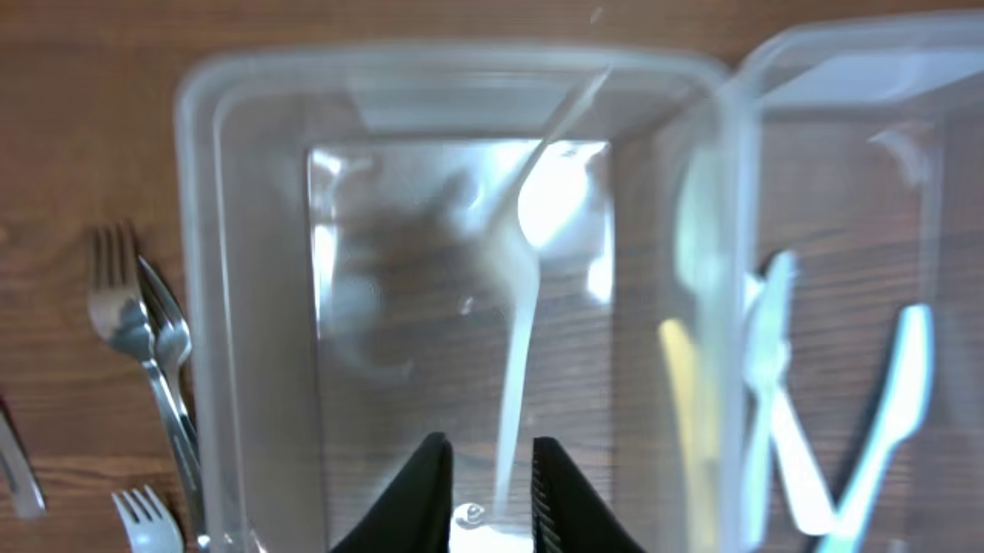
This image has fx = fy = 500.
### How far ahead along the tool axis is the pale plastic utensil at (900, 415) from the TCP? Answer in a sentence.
Looking down the gripper's axis, the fingertips are behind the pale plastic utensil at (900, 415) by 152 mm.

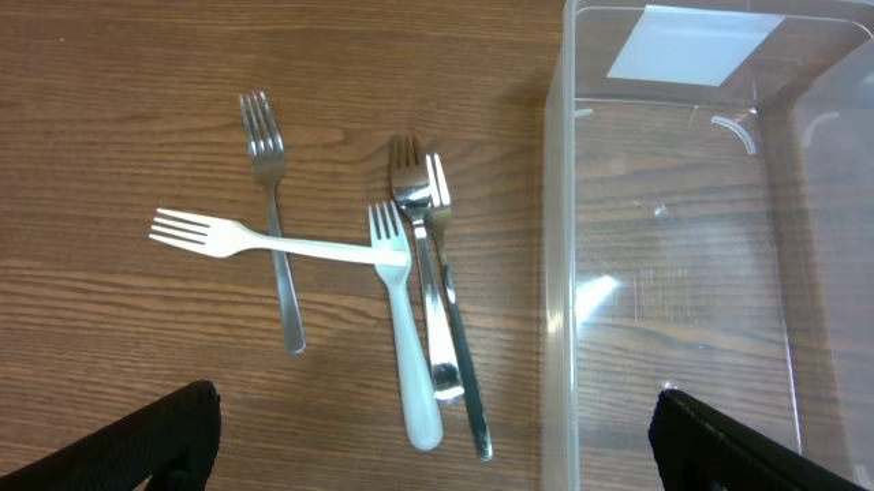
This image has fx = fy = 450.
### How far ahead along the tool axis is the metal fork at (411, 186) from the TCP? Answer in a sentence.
Looking down the gripper's axis, the fingertips are behind the metal fork at (411, 186) by 224 mm.

